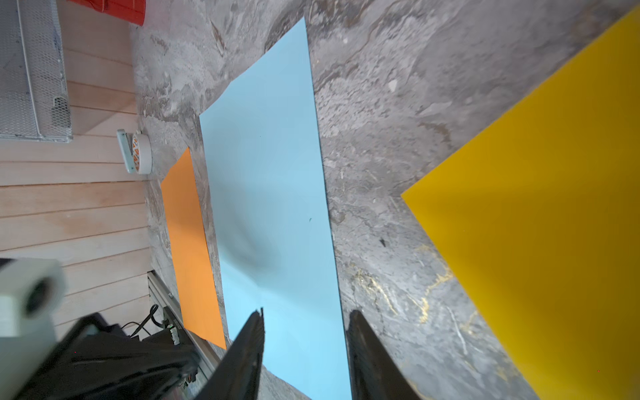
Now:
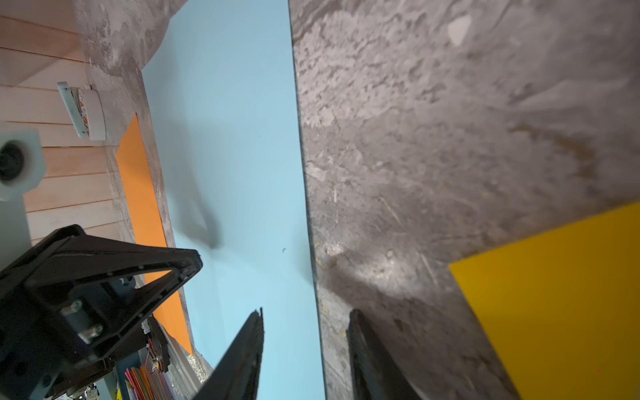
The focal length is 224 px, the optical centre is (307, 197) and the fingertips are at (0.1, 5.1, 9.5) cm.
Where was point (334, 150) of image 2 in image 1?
[340, 148]
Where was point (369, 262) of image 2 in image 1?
[364, 210]
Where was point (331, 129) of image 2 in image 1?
[338, 137]
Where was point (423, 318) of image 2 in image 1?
[395, 233]
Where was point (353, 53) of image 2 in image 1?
[347, 97]
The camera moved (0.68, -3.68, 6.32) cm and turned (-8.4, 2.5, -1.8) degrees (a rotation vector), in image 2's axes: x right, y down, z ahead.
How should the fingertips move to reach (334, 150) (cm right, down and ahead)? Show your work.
In image 1: (340, 148)
Lens distortion: small
Without the rotation = (340, 148) rotated by (8.4, -2.5, 1.8) degrees = (333, 114)
Shift in y = 114 - 150 = -36 px
Pixels from centre = 114 - 197 = -83 px
Depth = (focal length * move down - pixels from centre * move ahead) / shift = (224 * (-3.68) - (-83) * 6.32) / (-36) = (-824.32 - (-524.56)) / (-36) = -299.76 / (-36) = 8.3 cm
Right of the camera = (x - centre x) * depth / focal length = (334 - 307) * 8.3 / 224 = 1.0 cm
Down from the camera = (y - centre y) * depth / focal length = (150 - 197) * 8.3 / 224 = -1.7 cm
Offset = (right, down, depth) - fingertips = (1.0, -1.7, 8.3) - (0.1, 5.1, 9.5) = (0.9, -6.8, -1.2) cm
Between the fingers? no
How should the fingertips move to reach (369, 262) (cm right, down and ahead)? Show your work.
In image 1: (364, 210)
Lens distortion: small
Without the rotation = (364, 210) rotated by (8.4, -2.5, 1.8) degrees = (354, 179)
Shift in y = 179 - 262 = -83 px
Pixels from centre = 179 - 197 = -18 px
Depth = (focal length * move down - pixels from centre * move ahead) / shift = (224 * (-3.68) - (-18) * 6.32) / (-83) = (-824.32 - (-113.76)) / (-83) = -710.56 / (-83) = 8.6 cm
Right of the camera: about 2.4 cm
Down from the camera: about 2.3 cm
Offset = (right, down, depth) - fingertips = (2.4, 2.3, 8.6) - (0.1, 5.1, 9.5) = (2.3, -2.8, -0.9) cm
Between the fingers? no
